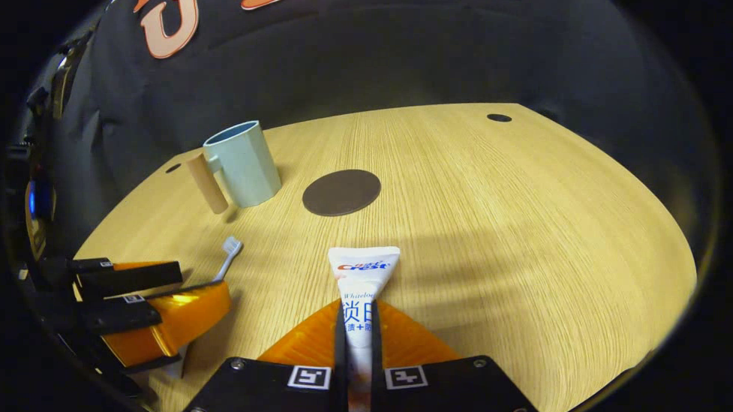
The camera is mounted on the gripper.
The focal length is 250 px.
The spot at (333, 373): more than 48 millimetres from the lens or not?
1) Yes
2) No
1
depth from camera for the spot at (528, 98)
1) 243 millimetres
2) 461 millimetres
2
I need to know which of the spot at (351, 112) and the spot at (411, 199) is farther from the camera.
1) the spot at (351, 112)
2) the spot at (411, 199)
1
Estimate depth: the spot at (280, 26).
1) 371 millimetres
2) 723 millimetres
1
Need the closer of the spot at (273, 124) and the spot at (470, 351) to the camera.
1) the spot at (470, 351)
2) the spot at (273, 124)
1
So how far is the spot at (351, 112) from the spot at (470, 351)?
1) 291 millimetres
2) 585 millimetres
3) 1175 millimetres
2
